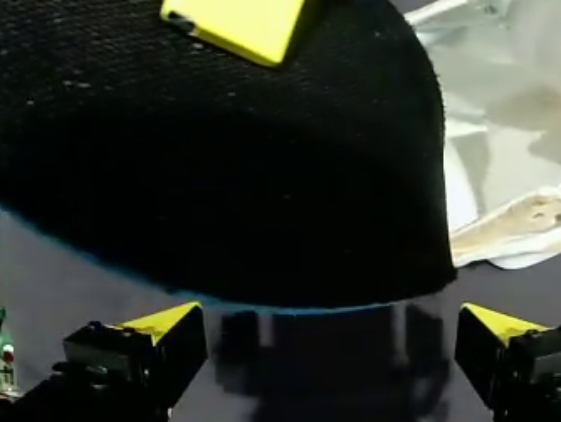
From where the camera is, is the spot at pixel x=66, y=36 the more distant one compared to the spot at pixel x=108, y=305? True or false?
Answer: false
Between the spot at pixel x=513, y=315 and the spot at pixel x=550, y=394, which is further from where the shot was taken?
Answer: spot at pixel x=513, y=315
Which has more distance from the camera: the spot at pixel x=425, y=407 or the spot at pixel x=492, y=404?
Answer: spot at pixel x=425, y=407
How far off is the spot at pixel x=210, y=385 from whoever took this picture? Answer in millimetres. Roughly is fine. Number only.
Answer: 198
